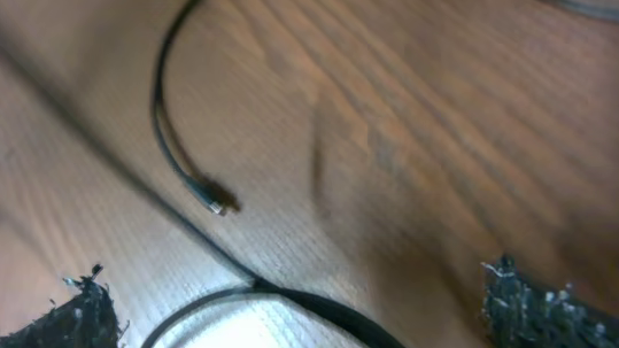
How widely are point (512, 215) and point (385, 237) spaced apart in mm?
58

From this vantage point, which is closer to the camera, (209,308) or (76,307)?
(76,307)

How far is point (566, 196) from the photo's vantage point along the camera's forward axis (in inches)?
6.69

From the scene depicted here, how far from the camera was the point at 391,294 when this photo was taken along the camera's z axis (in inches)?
6.91

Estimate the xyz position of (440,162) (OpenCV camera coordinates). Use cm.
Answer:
(6.4, -0.6, 18.6)

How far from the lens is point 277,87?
21.7 centimetres

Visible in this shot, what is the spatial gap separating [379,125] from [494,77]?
0.200 ft

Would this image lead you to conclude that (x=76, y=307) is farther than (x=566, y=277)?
No

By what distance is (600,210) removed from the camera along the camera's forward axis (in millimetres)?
166

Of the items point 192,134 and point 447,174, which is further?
point 192,134

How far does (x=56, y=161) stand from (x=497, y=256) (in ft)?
0.88

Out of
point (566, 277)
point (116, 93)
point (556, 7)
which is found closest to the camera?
point (566, 277)

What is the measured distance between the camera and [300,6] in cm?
22.8

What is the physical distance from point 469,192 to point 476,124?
0.03m

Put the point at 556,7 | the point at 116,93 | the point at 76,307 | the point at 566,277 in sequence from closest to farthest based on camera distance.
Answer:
the point at 76,307 < the point at 566,277 < the point at 556,7 < the point at 116,93

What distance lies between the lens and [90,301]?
3.32 inches

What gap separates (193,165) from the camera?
217 millimetres

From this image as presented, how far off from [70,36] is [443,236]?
0.29 metres

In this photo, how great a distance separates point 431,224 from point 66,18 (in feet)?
0.98

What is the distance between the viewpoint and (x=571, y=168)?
0.17m

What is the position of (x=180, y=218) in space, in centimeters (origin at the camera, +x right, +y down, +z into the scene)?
(-7.4, 2.6, 21.0)

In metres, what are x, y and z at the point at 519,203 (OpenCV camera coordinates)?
(0.095, 0.014, 0.173)

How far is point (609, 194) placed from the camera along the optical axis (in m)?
0.17
